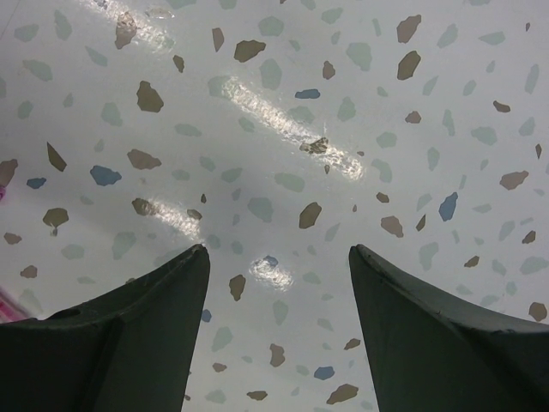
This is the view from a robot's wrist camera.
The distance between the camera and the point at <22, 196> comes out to 8.3 inches.
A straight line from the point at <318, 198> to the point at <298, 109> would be 2.4 inches long.
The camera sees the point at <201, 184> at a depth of 8.8 inches.
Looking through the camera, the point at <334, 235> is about 9.4 inches away.
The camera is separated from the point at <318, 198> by 9.2 inches.
